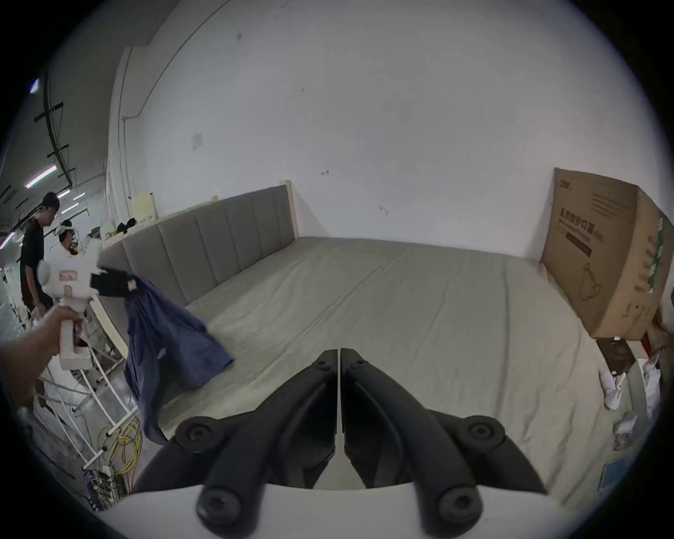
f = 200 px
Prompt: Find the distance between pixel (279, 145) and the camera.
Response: 110.0cm.

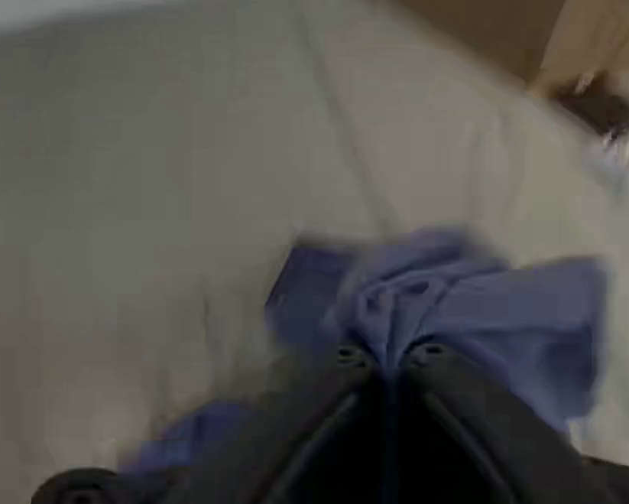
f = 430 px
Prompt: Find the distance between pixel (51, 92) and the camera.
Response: 59.1cm.

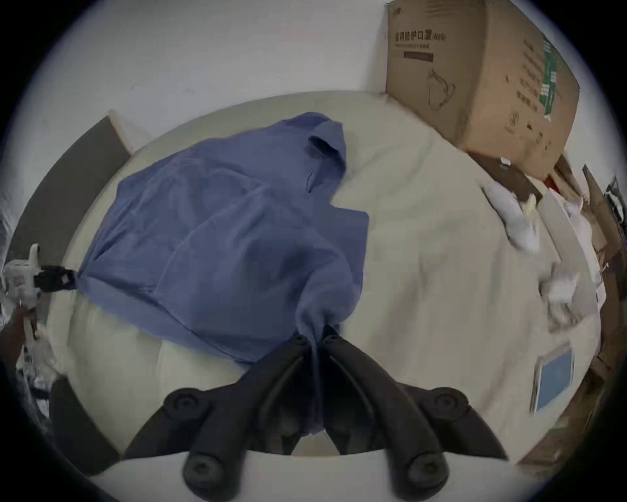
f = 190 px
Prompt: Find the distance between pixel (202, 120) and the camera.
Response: 58.9cm.

